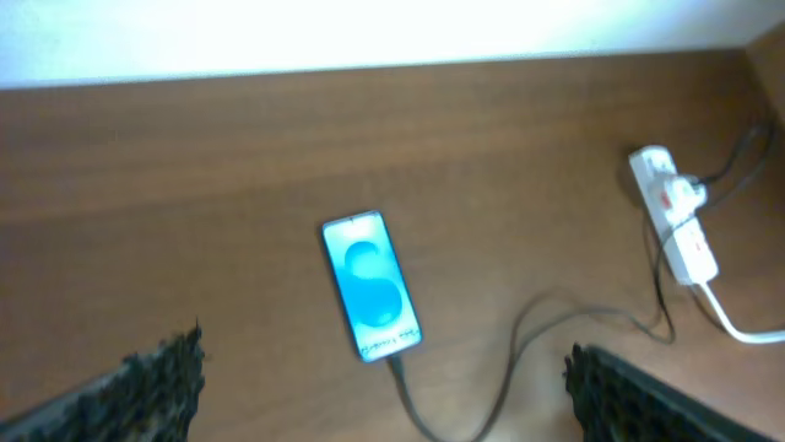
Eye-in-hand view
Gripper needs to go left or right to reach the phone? left
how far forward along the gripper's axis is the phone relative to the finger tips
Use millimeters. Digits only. 308
